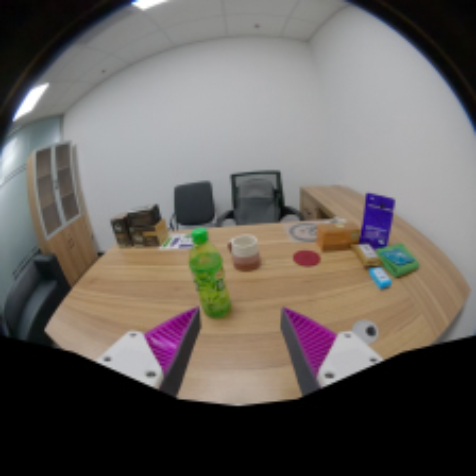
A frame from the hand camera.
Prompt: Measure the white cup at (245, 251) to the green bottle at (209, 281), straight line. No need to be exact. Answer in a sentence.
Response: distance from the white cup to the green bottle is roughly 19 cm

Prompt: Jaw opening for the green bottle? No need to be exact. Answer in a sentence.
Response: The physical width of the green bottle comes out to 6 cm.

Prompt: I'm trying to figure out if the white cup or the green bottle is closer to the camera. Which? Answer in a sentence.
Response: Checking the white cup against the green bottle, the one with less depth is the green bottle.

Prompt: Depth check: which is nearer the camera, the purple box or the wooden table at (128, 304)? Answer in a sentence.
Response: Out of the purple box and the wooden table, closest to the camera is the wooden table.

